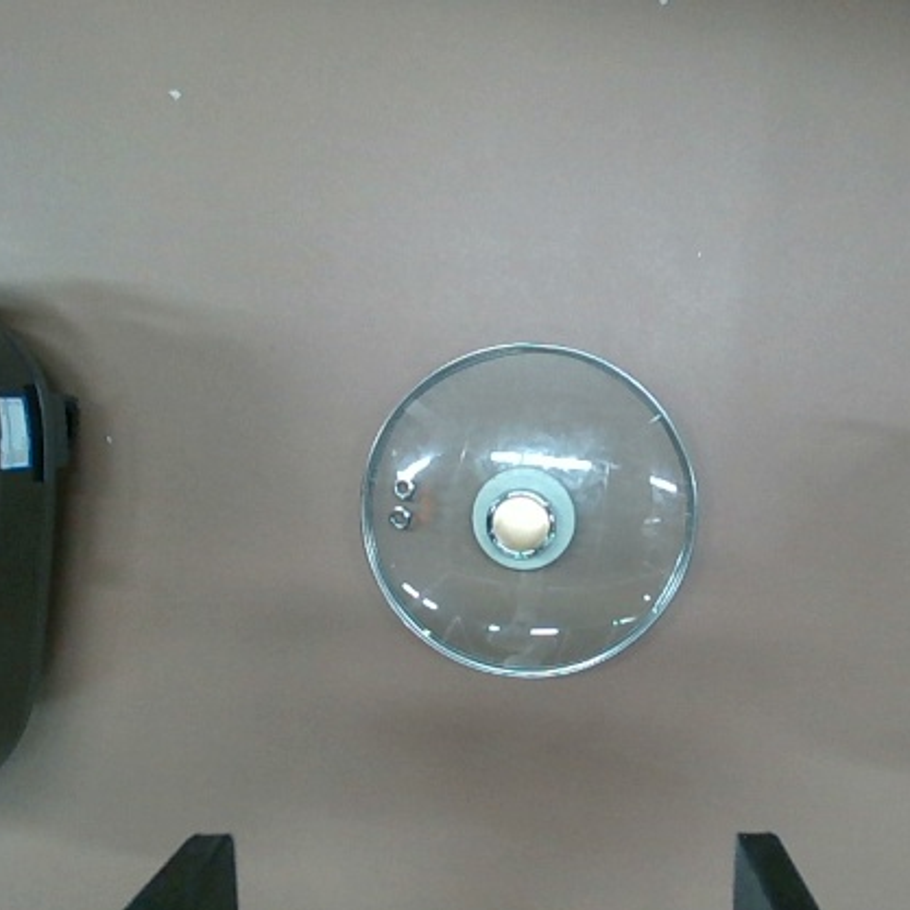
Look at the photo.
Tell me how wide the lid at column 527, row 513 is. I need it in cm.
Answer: About 23.8cm.
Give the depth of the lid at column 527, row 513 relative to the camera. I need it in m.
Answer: Approximately 0.553m.
